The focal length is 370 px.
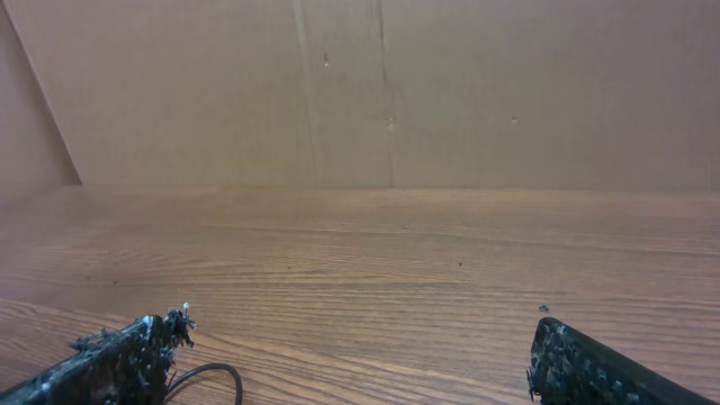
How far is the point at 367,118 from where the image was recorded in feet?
2.035

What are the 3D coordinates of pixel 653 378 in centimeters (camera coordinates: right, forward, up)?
(5.1, 6.3, -3.1)

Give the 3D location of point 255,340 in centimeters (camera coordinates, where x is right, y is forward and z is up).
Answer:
(-9.9, 35.6, -13.6)

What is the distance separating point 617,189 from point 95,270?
2.534 feet

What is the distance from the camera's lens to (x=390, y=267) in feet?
1.432

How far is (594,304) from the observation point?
34.0 centimetres

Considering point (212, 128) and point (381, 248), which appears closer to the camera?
point (381, 248)

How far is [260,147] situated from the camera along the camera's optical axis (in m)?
0.712

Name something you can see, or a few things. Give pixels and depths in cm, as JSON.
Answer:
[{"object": "brown cardboard wall", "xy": [383, 91], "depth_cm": 59.2}]

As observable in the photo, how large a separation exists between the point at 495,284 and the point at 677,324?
0.149 m

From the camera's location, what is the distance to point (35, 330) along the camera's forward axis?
0.415 m

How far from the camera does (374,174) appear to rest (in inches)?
25.94

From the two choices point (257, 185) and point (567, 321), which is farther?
point (257, 185)

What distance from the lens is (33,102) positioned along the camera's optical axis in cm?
87.1

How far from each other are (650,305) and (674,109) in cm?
30.3

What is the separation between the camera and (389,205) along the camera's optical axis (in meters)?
0.588

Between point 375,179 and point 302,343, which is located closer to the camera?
point 302,343

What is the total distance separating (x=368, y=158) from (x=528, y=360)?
42.7cm
